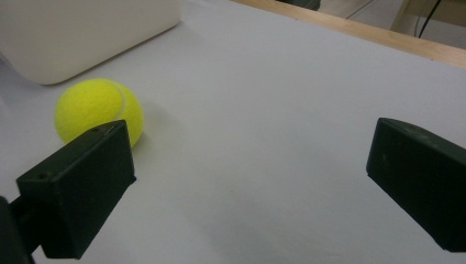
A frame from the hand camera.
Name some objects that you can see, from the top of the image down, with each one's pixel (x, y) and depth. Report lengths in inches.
1. white plastic container: [48, 42]; 10.2 in
2. yellow tennis ball: [89, 103]; 6.9 in

